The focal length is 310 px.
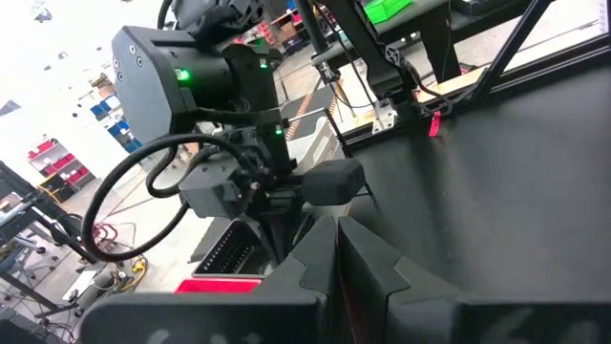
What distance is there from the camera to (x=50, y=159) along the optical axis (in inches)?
170.39

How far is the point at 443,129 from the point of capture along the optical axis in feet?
1.935

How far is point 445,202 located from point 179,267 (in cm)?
250.2

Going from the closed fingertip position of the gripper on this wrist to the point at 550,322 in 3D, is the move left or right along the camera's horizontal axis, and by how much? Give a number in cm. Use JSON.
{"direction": "right", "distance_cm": 1.8}

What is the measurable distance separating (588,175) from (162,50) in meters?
0.469

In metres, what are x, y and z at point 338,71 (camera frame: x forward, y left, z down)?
(1.063, -0.104, -0.356)

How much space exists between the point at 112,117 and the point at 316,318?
556.4 centimetres

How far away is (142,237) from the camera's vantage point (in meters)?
3.241

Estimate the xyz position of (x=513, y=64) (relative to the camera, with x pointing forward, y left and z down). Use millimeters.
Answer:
(601, -402, -216)

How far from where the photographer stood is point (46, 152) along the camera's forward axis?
4.289 meters

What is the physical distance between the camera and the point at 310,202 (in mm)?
266

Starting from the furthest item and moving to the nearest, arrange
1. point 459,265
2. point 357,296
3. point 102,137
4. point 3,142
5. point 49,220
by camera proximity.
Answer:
point 102,137, point 3,142, point 49,220, point 459,265, point 357,296

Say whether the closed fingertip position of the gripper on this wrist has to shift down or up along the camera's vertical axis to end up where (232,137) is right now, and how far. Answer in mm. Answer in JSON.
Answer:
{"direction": "up", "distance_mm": 52}

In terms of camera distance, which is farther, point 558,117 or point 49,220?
point 49,220

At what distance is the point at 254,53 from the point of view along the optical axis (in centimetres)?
26.9

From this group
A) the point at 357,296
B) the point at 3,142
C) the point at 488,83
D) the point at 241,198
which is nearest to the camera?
the point at 357,296

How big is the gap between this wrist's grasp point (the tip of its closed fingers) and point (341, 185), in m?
0.139

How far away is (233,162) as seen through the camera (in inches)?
9.65

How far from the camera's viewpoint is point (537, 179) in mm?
399

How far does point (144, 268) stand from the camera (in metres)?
2.759

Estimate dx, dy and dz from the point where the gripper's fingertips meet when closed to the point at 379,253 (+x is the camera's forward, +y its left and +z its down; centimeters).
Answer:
(-3.4, -0.7, 0.0)

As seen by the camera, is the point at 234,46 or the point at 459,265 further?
the point at 459,265

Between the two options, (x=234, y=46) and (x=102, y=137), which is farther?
(x=102, y=137)

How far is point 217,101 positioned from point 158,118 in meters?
0.050

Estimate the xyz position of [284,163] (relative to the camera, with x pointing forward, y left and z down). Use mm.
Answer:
(292, 23, -10)

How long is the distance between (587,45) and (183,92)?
64.6 centimetres

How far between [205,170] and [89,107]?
17.244 ft
